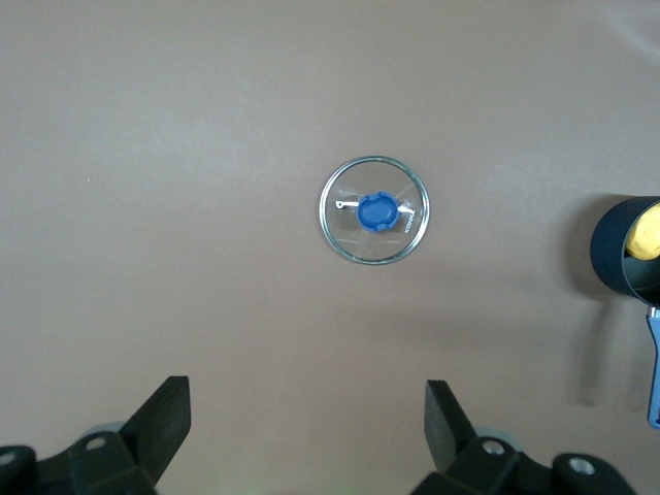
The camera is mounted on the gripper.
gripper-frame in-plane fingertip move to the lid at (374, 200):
7.0 cm right; 10.0 cm up
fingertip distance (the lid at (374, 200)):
44.6 cm
